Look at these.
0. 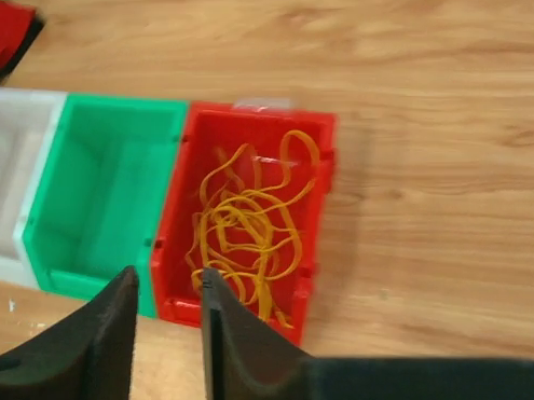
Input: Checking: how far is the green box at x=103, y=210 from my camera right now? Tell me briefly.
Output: 17.6 inches, roughly.
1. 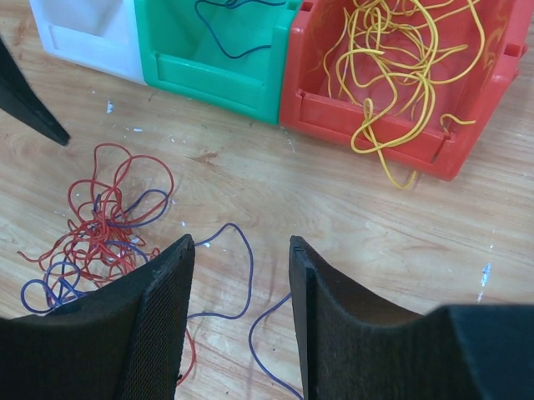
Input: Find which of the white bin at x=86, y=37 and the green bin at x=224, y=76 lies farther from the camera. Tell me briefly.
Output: The white bin sits farther back.
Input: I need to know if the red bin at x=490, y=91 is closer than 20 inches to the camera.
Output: Yep
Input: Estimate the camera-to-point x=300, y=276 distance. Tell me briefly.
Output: Estimated at 4.5 inches.
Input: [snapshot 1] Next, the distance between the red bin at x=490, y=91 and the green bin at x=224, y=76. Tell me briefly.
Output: Roughly 6.5 inches.
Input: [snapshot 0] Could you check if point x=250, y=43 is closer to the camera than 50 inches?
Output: Yep
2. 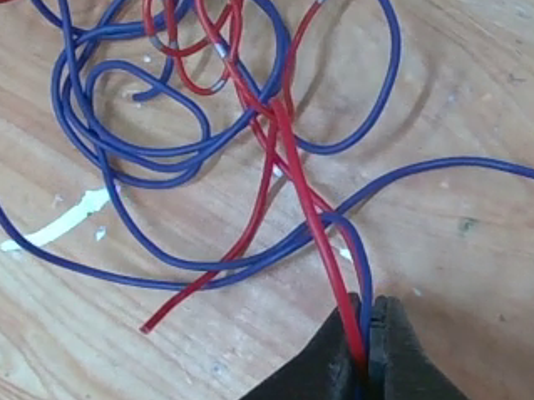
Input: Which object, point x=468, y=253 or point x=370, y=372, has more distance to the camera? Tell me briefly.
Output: That's point x=468, y=253.
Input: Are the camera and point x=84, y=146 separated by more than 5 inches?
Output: Yep
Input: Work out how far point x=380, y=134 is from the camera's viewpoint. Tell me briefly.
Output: I'd say 6.1 inches.
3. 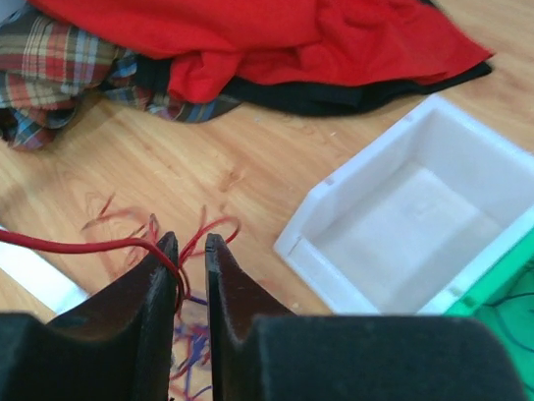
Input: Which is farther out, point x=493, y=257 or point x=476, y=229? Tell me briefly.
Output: Point x=476, y=229 is further.
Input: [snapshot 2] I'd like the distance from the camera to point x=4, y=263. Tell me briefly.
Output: About 7.4 inches from the camera.
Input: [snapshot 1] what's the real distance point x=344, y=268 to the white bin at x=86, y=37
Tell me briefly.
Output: 11.1 inches or so.
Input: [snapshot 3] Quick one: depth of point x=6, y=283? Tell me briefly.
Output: Looks like 15.1 inches.
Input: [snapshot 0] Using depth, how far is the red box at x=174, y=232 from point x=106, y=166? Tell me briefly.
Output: Somewhere around 5.8 inches.
